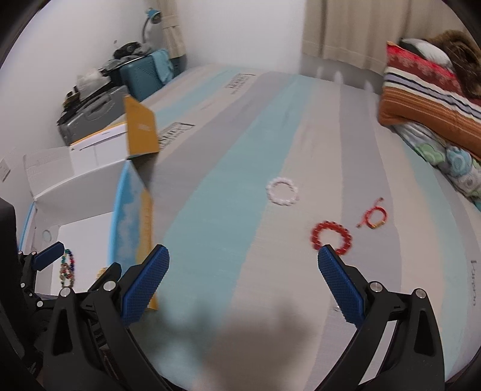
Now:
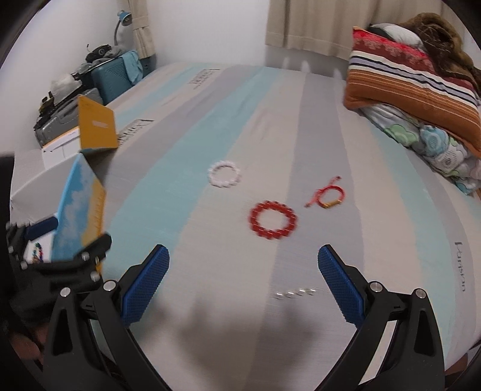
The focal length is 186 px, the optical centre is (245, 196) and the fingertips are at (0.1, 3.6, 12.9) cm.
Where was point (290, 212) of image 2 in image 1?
[345, 232]
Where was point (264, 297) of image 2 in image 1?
[326, 310]
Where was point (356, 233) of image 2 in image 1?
[396, 252]
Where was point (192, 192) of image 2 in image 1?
[254, 209]
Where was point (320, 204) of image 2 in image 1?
[369, 225]
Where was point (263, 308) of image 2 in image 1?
[325, 319]
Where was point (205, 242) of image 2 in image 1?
[272, 261]
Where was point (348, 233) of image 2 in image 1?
[390, 251]
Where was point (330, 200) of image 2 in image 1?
[376, 221]
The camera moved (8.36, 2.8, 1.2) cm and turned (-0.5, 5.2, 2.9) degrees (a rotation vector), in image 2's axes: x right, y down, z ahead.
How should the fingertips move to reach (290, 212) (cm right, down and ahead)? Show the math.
In image 1: (345, 232)
Lens distortion: too large to triangulate
Depth by eye ≈ 30.4 cm
Right of the camera = (x - centre x) · depth / focal length = (290 - 245) · 30.4 / 186 = 7.4 cm
Down from the camera = (y - centre y) · depth / focal length = (212 - 196) · 30.4 / 186 = 2.6 cm
Offset = (right, down, depth) - fingertips = (7.4, 2.6, 30.4) - (0.1, 3.6, 12.9) = (7.3, -1.0, 17.5) cm
Between the fingers? no
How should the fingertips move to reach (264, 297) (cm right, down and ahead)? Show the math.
In image 1: (326, 310)
Lens distortion: too large to triangulate
Depth by eye ≈ 22.1 cm
Right of the camera ≈ 2.5 cm
Down from the camera ≈ 13.5 cm
Offset = (right, down, depth) - fingertips = (2.5, 13.5, 22.1) - (0.1, 3.6, 12.9) = (2.4, 9.9, 9.2) cm
Between the fingers? no
